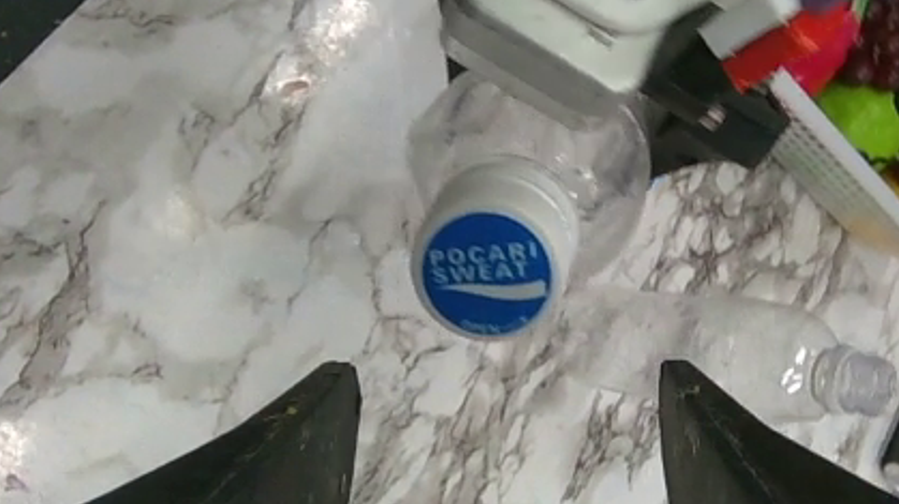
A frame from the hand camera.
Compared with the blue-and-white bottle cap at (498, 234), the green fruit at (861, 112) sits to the right in the photo.
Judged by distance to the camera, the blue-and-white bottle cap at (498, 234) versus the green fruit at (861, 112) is closer.
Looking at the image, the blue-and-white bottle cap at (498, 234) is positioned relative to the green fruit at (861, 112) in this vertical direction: down.
